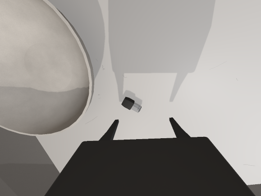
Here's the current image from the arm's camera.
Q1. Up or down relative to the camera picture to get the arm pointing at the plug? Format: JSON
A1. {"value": "up"}

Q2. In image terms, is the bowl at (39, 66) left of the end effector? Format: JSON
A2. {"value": true}

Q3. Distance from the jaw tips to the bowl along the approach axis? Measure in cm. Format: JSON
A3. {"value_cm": 2.4}

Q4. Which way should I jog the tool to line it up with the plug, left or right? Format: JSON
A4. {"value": "left"}

